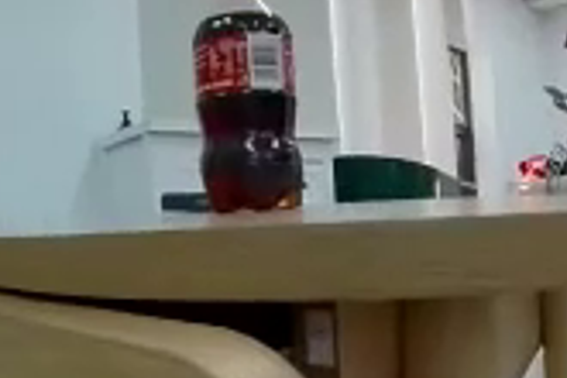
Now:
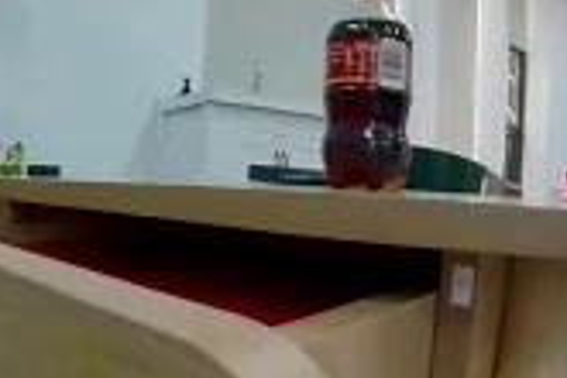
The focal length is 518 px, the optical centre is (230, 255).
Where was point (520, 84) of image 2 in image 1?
[464, 83]
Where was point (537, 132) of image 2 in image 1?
[486, 128]
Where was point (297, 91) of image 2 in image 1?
hidden
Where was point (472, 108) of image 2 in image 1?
[418, 112]
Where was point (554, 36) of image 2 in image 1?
[493, 33]
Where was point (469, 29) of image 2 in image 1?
[406, 35]
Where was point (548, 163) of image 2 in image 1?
[500, 157]
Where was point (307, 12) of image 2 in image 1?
hidden
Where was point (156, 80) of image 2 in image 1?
[95, 117]
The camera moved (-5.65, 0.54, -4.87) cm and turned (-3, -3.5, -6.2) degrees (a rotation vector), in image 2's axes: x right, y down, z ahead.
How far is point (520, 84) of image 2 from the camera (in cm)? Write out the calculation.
In image 1: (464, 83)
Lens distortion: too large to triangulate
Estimated depth ≈ 429.0 cm
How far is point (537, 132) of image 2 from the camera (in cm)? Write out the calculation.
In image 1: (486, 128)
Lens distortion: too large to triangulate
Estimated depth ≈ 427.1 cm
